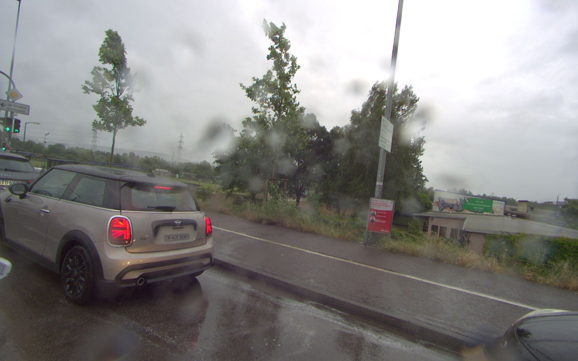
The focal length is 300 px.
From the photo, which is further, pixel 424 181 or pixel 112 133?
pixel 424 181

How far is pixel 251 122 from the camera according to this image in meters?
10.1

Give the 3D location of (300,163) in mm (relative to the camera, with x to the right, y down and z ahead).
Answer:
(1491, -3457, 41769)

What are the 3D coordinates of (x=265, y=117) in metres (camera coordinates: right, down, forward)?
(-0.84, -2.29, 9.91)

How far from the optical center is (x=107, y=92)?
54.7ft

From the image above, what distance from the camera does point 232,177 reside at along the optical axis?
41.0 m

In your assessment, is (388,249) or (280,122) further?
(280,122)

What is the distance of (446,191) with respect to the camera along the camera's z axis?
50951mm

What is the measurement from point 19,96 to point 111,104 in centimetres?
642

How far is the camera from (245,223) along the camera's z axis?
9.16 m

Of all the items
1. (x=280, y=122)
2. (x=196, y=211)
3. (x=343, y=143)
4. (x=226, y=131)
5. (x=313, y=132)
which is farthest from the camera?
(x=226, y=131)

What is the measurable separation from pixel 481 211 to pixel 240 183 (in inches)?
1525

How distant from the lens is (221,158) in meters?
43.6

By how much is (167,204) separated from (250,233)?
3959 mm

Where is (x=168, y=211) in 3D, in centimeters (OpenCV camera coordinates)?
(-148, 27, 360)

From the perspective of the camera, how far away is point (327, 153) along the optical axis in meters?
39.7

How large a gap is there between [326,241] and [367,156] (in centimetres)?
2862

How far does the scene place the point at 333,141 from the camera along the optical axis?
3939 centimetres

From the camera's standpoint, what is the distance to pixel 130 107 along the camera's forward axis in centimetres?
1734

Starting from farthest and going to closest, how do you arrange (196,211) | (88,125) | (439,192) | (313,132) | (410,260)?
1. (439,192)
2. (313,132)
3. (88,125)
4. (410,260)
5. (196,211)

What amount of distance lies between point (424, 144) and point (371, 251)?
29087 mm

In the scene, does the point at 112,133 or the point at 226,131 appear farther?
the point at 226,131

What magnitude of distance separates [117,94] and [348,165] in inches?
986
